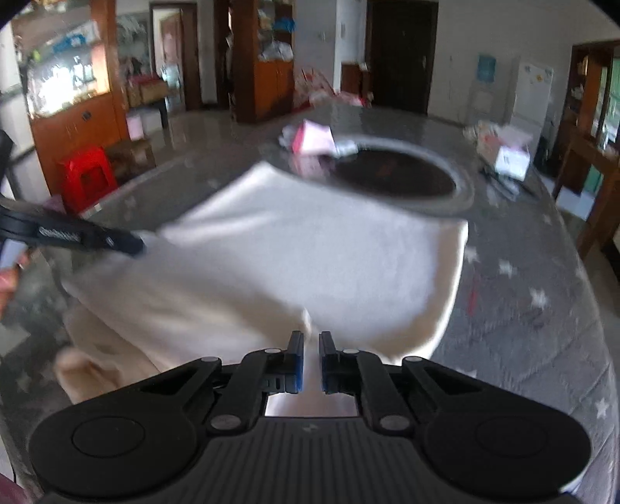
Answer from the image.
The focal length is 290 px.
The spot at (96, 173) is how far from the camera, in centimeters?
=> 136.4
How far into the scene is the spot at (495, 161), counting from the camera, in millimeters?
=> 482
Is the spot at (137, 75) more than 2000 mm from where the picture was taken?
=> Yes.
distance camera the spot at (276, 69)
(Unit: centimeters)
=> 295.3
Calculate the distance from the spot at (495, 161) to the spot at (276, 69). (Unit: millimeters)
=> 3435
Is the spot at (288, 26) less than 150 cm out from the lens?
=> No.
